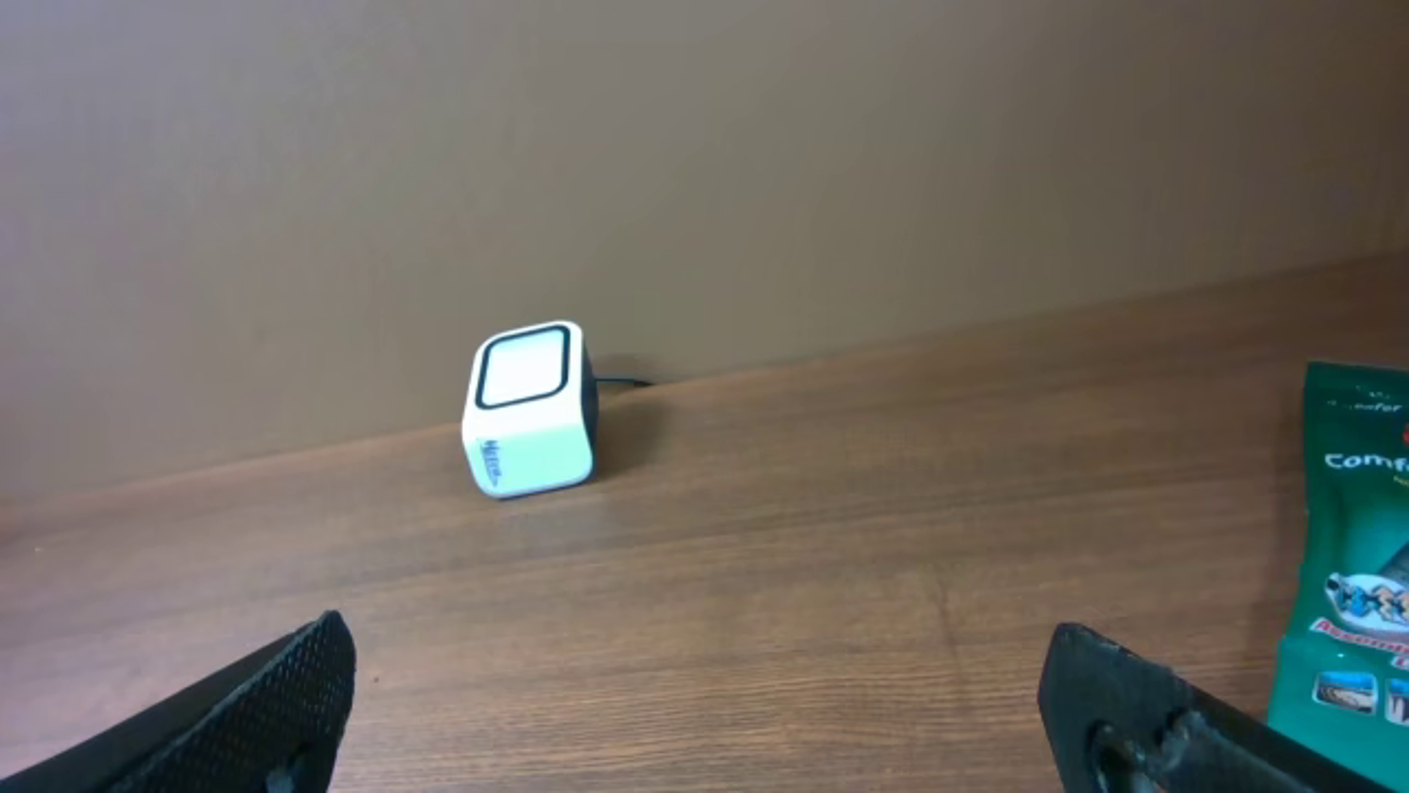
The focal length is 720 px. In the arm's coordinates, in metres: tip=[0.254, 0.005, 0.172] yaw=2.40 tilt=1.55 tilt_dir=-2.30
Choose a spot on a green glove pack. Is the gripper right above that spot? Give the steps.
Green glove pack: at (1344, 657)
Going straight down, the gripper lands: below the picture
Gap right in the picture: about 0.201 m
Gap up in the picture: about 0.121 m
Picture right, in the arm's axes = (cos(yaw), sin(yaw)) = (cos(2.40), sin(2.40)) = (-0.737, 0.675)
Picture up, in the arm's axes = (-sin(yaw), cos(yaw)) = (-0.675, -0.737)
Move = gap right * picture right + gap up * picture up = 0.201 * (-0.737, 0.675) + 0.121 * (-0.675, -0.737) = (-0.230, 0.046) m
New position = tip + move = (0.254, 0.005) + (-0.230, 0.046) = (0.024, 0.051) m
Distance to move = sqrt((-0.230)^2 + 0.046^2) = 0.235 m
Lined up (within 0.02 m)? 0.235 >= 0.02, so no
